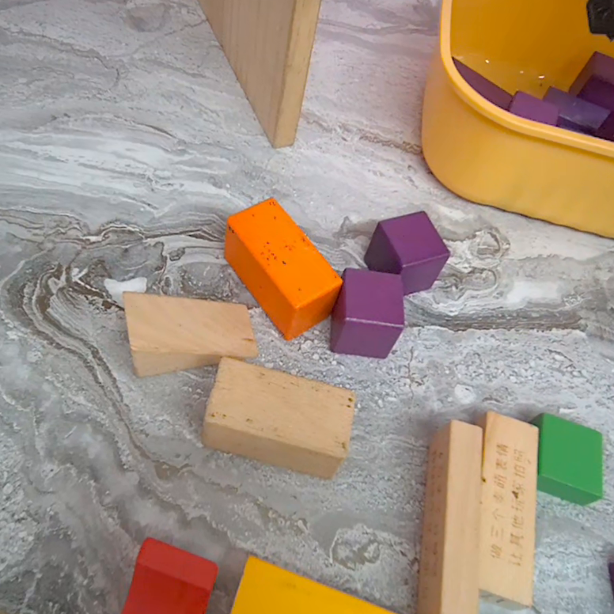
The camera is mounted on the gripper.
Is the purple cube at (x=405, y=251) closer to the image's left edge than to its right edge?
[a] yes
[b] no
[b]
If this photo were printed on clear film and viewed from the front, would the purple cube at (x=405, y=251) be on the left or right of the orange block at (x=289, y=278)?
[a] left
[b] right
[b]
